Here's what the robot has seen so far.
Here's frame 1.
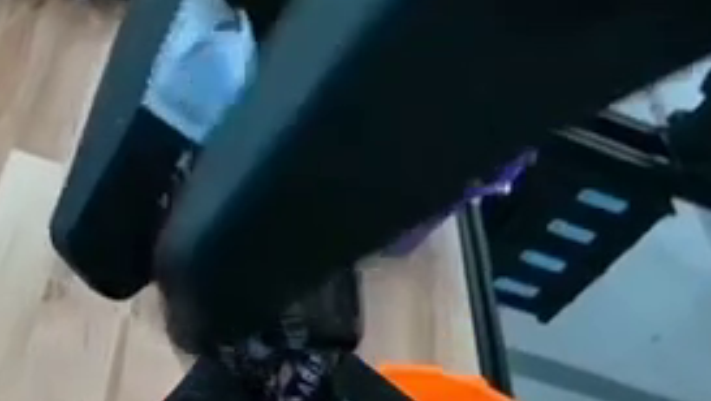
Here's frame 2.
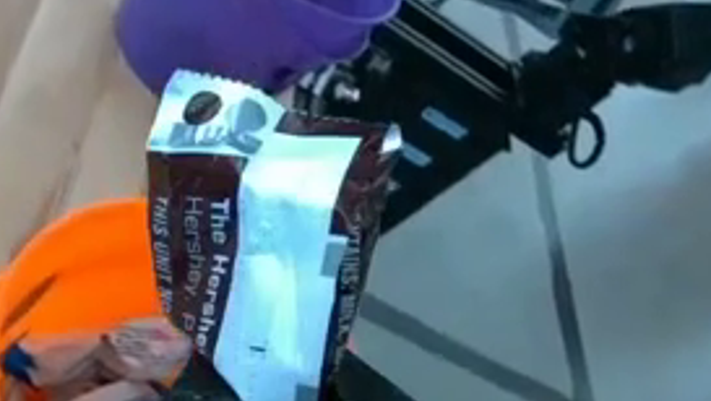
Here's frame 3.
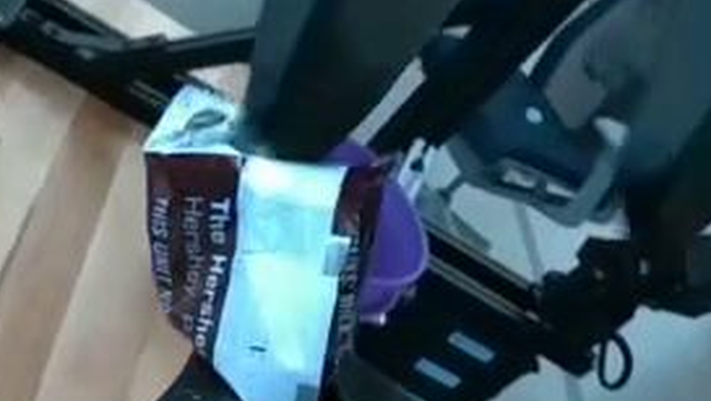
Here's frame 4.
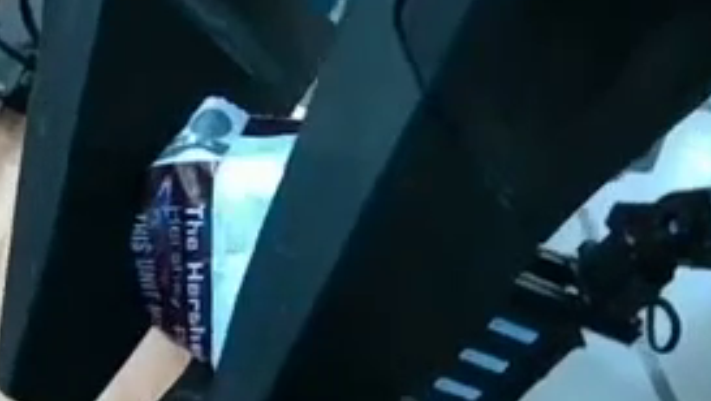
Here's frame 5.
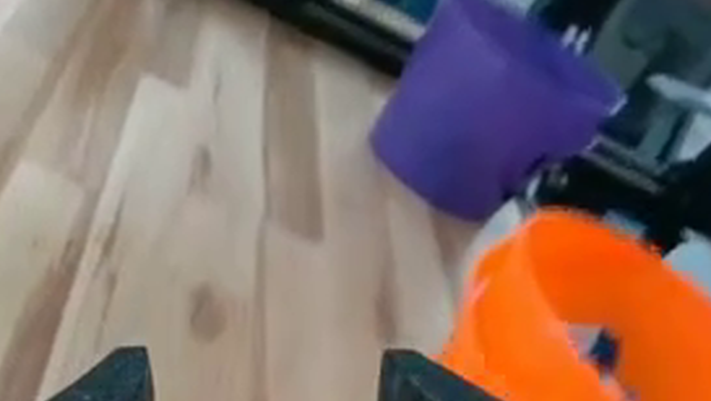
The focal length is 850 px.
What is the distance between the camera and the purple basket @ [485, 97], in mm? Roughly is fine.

572 mm

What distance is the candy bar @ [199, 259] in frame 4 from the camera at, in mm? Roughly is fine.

90 mm

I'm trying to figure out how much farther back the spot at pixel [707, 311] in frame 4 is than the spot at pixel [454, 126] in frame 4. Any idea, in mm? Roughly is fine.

3232 mm

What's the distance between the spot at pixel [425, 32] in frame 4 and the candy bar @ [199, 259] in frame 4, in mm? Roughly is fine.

36 mm

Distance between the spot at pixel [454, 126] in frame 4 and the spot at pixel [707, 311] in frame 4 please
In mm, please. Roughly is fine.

3485 mm

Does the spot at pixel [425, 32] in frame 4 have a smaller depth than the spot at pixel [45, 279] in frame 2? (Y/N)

Y

